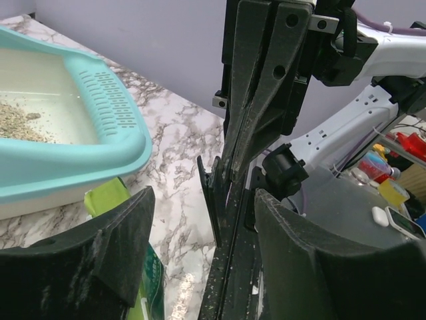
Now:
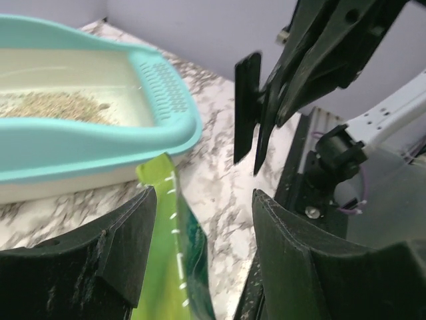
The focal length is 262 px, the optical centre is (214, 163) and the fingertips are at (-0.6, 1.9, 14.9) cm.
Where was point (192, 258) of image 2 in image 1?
[150, 293]
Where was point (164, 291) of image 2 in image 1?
out of view
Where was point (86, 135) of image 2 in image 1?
[18, 155]
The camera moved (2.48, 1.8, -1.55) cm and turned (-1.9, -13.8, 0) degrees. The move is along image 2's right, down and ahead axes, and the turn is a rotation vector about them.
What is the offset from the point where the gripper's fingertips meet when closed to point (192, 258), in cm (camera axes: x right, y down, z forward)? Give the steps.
In image 1: (150, 293)
Lens distortion: small
Without the rotation = (150, 293) rotated by (1.9, 13.8, 0) degrees = (215, 279)
Parallax in x = 215 - 192 = 23 px
Pixels from centre = 215 - 214 = 1 px
Depth = (focal length * move right - pixels from centre * move ahead) / parallax = (262 * 2.48 - 1 * (-1.55)) / 23 = (649.76 - (-1.55)) / 23 = 651.31 / 23 = 28.3 cm
Right of the camera = (x - centre x) * depth / focal length = (192 - 214) * 28.3 / 262 = -2.4 cm
Down from the camera = (y - centre y) * depth / focal length = (258 - 163) * 28.3 / 262 = 10.3 cm
Offset = (right, down, depth) - fingertips = (-2.4, 10.3, 28.3) - (-0.6, 1.9, 14.9) = (-1.8, 8.4, 13.4) cm
Between the fingers? no
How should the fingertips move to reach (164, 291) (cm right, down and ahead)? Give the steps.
In image 1: out of view, so can't triangulate
Estimated depth ≈ 20.5 cm
Right of the camera ≈ -4.0 cm
Down from the camera ≈ 10.2 cm
Offset = (right, down, depth) - fingertips = (-4.0, 10.2, 20.5) - (-0.6, 1.9, 14.9) = (-3.4, 8.3, 5.6) cm
Between the fingers? no
